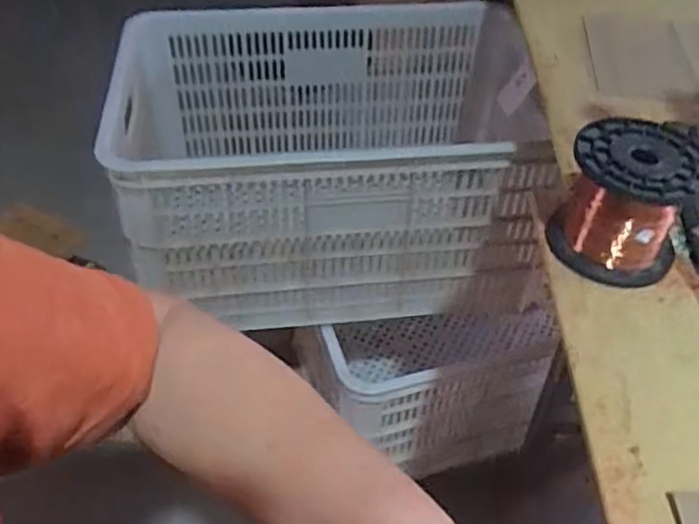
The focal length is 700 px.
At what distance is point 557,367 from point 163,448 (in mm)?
806

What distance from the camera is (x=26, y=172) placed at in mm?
923

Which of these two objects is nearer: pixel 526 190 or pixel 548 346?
pixel 526 190

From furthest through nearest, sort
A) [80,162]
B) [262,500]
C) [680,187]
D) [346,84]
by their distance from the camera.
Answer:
[346,84], [80,162], [680,187], [262,500]

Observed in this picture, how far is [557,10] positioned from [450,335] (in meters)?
0.72

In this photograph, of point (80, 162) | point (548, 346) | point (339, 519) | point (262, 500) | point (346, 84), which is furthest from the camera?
point (346, 84)

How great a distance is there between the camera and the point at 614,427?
43.0cm

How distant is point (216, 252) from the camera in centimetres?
88.8

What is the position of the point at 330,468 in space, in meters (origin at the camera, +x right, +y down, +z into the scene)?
(-0.008, 0.092, 0.312)

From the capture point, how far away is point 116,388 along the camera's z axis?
1.164 feet

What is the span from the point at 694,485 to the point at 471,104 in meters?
0.96

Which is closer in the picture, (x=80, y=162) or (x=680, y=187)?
(x=680, y=187)

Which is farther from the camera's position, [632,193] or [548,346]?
[548,346]

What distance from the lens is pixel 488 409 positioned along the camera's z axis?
44.41 inches

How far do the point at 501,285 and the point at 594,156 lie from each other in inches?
21.14

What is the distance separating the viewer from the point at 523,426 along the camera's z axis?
1208 mm

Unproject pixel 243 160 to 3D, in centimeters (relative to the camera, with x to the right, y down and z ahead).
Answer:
(-12.1, -11.6, 79.9)

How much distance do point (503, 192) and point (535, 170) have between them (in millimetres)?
59

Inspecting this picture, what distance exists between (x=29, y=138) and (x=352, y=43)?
19.64 inches

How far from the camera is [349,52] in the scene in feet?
3.61

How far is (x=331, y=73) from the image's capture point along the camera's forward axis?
3.718 feet

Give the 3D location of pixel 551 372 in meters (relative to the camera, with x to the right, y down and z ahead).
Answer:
(0.313, 0.172, 1.077)

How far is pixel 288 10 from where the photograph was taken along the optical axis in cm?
108.2
